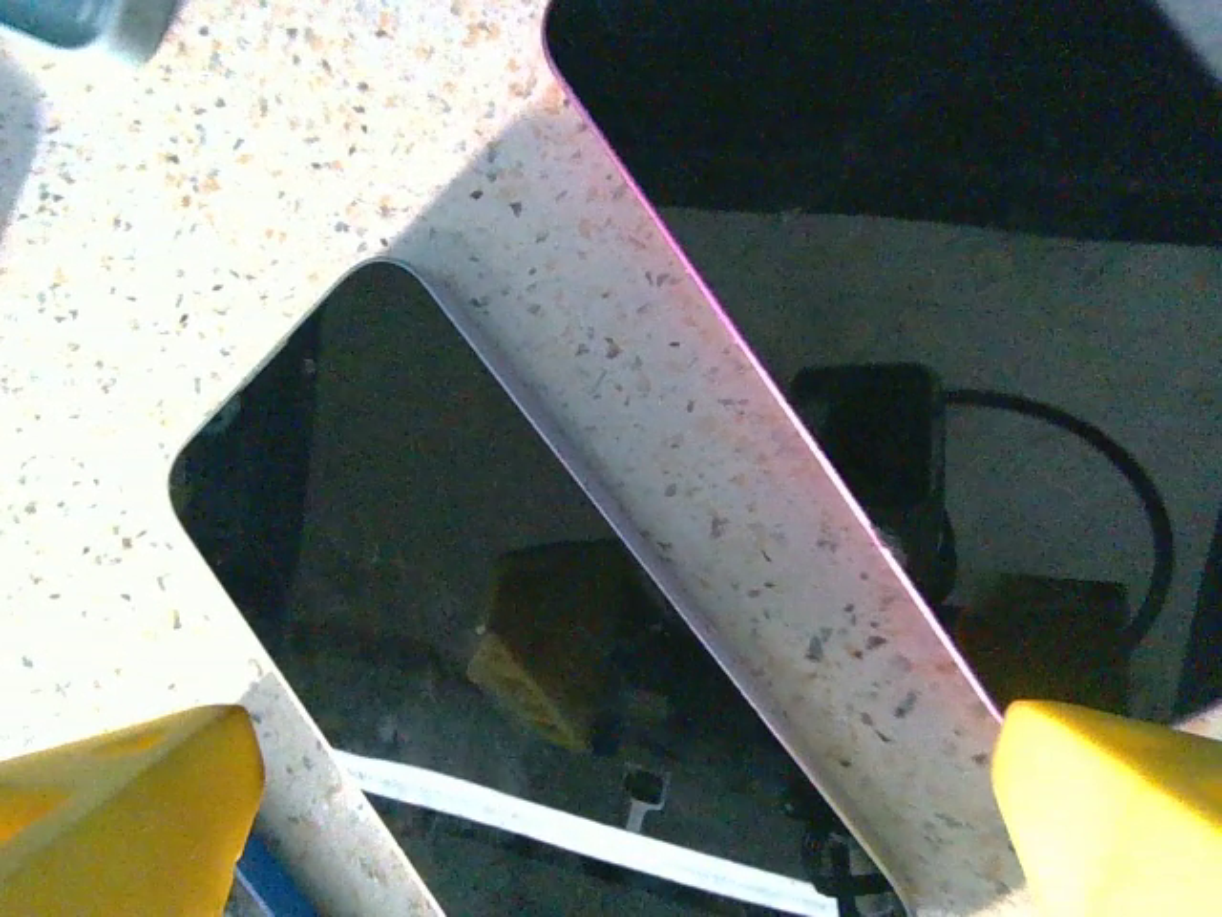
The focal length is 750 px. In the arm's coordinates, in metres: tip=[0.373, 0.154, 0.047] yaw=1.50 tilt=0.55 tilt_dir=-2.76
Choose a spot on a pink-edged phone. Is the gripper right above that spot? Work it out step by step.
Pink-edged phone: at (955, 383)
Where the gripper would land: (671, 684)
Offset right in the image ≈ 0.044 m
Offset up in the image ≈ 0.047 m
Image right, in the arm's axes = (cos(yaw), sin(yaw)) = (cos(1.50), sin(1.50)) = (0.071, 0.997)
Image up, in the arm's axes = (-sin(yaw), cos(yaw)) = (-0.997, 0.071)
Move = offset right × image right + offset up × image up = 0.044 × (0.071, 0.997) + 0.047 × (-0.997, 0.071) = (-0.044, 0.047) m
New position = tip + move = (0.373, 0.154) + (-0.044, 0.047) = (0.329, 0.201) m
Length of the move = √((-0.044)² + 0.047²) = 0.064 m
Lined up (within 0.02 m)? 0.064 ≥ 0.02, so no
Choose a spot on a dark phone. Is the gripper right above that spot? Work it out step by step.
Dark phone: at (516, 631)
Where the gripper would land: (671, 684)
Offset right in the image ≈ -0.027 m
Offset up in the image ≈ 0.008 m
Image right, in the arm's axes = (cos(yaw), sin(yaw)) = (cos(1.50), sin(1.50)) = (0.071, 0.997)
Image up, in the arm's axes = (-sin(yaw), cos(yaw)) = (-0.997, 0.071)
Move = offset right × image right + offset up × image up = -0.027 × (0.071, 0.997) + 0.008 × (-0.997, 0.071) = (-0.010, -0.026) m
New position = tip + move = (0.373, 0.154) + (-0.010, -0.026) = (0.363, 0.128) m
Length of the move = √((-0.010)² + (-0.026)²) = 0.028 m
Lined up (within 0.02 m)? 0.028 ≥ 0.02, so no
